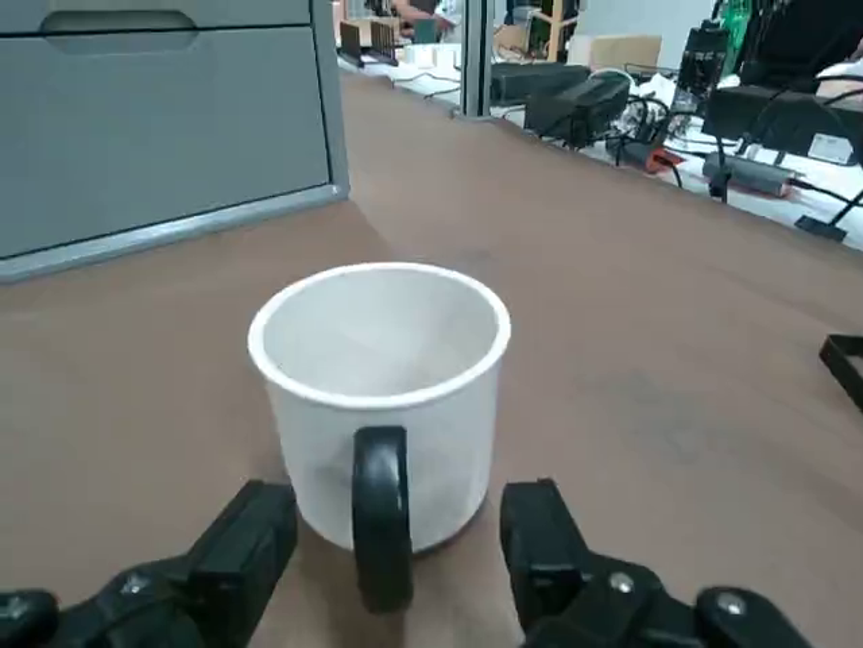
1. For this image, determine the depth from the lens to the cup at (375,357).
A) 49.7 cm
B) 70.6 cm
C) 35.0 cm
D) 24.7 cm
D)
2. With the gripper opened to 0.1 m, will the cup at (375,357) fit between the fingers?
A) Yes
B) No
A)
